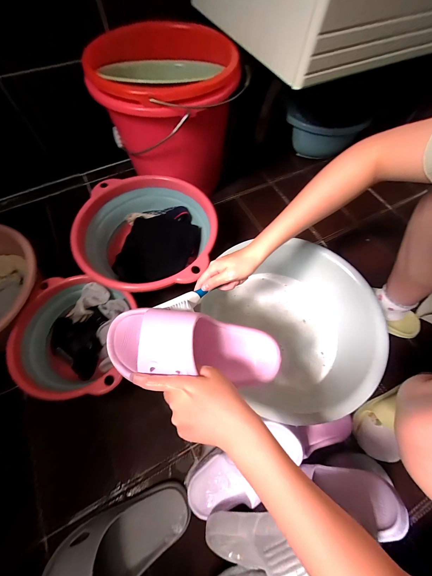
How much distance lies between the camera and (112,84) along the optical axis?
44.9 cm

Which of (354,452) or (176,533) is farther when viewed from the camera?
(354,452)

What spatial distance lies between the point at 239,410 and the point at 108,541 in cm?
41.7

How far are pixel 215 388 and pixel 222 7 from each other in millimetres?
800

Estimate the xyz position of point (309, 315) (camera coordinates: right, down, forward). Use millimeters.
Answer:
(246, 73, 577)

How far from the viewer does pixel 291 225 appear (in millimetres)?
343

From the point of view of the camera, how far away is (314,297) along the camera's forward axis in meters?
0.59

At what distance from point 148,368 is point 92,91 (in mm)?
606

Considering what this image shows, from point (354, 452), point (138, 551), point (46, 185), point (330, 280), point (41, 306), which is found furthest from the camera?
point (46, 185)

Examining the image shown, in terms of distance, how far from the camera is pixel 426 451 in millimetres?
214

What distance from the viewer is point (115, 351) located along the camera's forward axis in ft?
1.02

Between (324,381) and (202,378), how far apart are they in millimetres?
385

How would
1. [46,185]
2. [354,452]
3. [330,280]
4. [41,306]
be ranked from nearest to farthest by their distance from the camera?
[354,452] < [41,306] < [330,280] < [46,185]

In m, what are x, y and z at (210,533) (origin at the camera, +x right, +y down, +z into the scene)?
(-0.008, 0.419, 0.376)

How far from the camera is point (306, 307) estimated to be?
23.07 inches

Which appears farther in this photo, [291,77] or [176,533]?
[291,77]

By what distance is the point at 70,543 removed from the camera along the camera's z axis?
0.39 m

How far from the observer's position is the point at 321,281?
1.988ft

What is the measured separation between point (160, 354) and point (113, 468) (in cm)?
50.8

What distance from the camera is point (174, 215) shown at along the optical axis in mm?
656

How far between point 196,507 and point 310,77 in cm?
84.7

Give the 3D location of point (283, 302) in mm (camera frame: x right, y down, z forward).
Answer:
(183, 40, 595)
